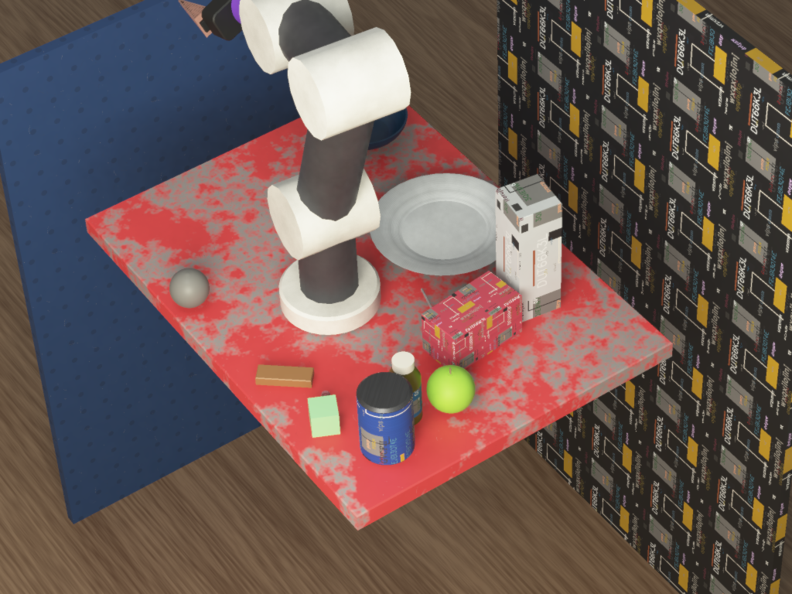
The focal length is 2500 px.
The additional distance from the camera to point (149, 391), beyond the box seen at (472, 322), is 1.00 m.
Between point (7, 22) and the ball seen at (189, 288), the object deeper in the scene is point (7, 22).
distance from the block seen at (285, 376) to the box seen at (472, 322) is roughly 0.27 m
